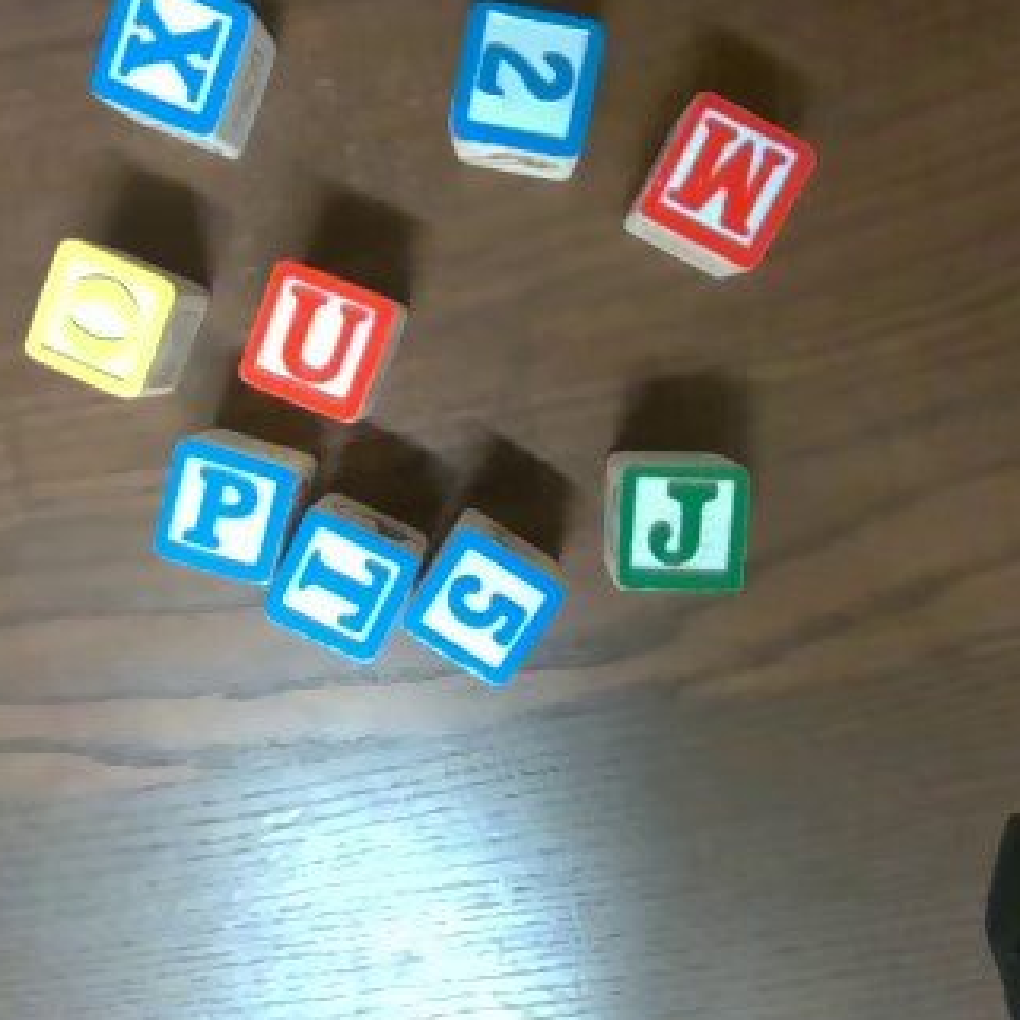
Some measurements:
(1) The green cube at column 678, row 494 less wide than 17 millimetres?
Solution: No
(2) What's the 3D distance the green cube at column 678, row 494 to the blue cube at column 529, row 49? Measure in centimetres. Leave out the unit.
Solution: 10.5
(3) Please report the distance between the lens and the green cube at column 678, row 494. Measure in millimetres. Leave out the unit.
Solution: 242
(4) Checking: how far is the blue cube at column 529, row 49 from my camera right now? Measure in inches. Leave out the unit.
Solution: 8.9
